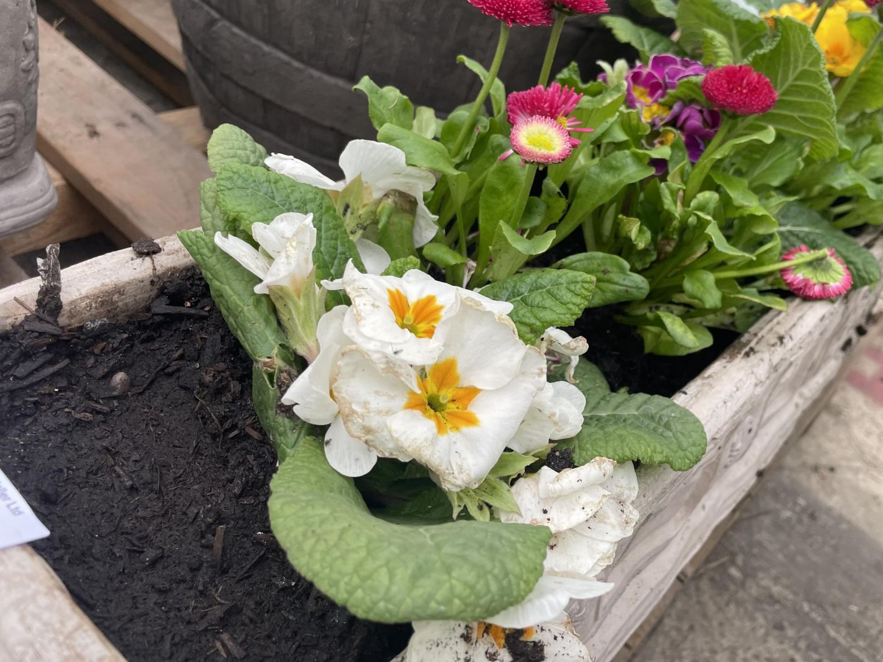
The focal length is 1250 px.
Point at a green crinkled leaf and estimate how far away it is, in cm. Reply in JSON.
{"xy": [396, 550], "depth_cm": 31.4}
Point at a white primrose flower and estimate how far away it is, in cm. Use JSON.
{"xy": [425, 392], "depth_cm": 35.2}
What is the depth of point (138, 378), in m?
0.392
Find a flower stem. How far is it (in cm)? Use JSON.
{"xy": [482, 92], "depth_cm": 41.7}
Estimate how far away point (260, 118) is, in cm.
61.1
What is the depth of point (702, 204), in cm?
47.8
